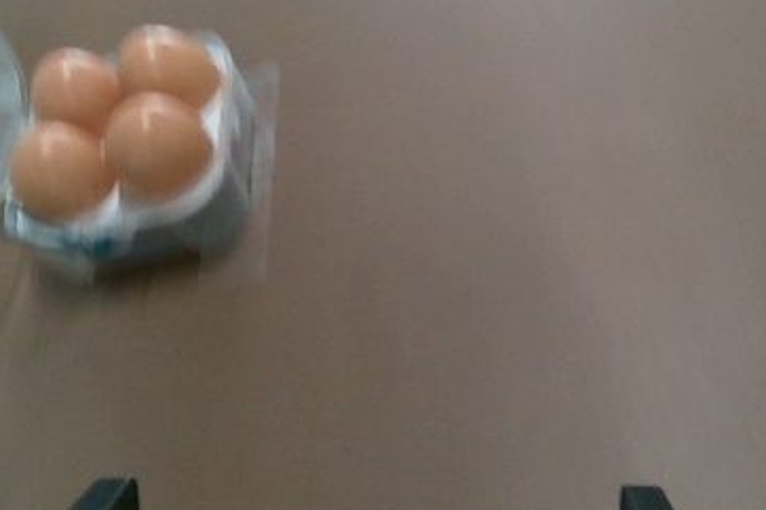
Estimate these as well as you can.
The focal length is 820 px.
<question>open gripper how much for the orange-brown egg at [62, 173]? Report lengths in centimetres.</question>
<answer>3.7</answer>
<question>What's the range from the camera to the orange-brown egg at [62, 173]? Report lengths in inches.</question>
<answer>12.7</answer>
